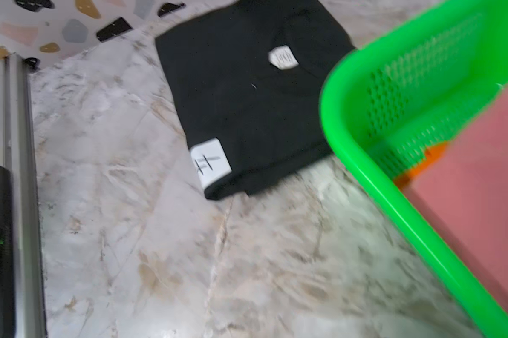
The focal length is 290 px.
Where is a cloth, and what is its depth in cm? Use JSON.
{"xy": [247, 103], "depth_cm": 33.9}
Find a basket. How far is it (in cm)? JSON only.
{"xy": [403, 93], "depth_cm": 27.8}
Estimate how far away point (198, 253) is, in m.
0.279
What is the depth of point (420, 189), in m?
0.226
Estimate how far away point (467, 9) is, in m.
0.251
